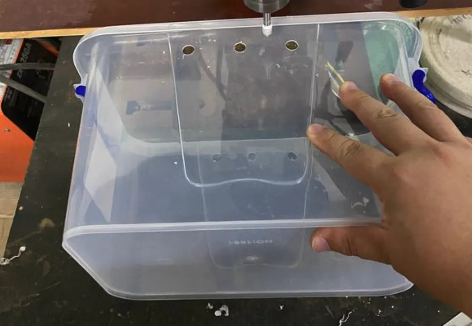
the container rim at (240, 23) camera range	0.785m
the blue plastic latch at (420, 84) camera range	0.763m
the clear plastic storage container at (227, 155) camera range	0.852m
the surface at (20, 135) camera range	1.059m
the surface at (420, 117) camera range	0.697m
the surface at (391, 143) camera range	0.672m
